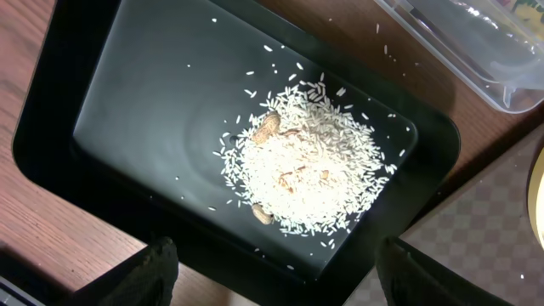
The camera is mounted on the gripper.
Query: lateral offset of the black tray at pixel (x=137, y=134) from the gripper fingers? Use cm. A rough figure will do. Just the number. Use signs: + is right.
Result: -11
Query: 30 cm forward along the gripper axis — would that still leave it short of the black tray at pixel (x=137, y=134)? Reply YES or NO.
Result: NO
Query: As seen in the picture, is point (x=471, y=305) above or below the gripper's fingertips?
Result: below
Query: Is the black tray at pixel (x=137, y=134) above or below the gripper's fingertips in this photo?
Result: above
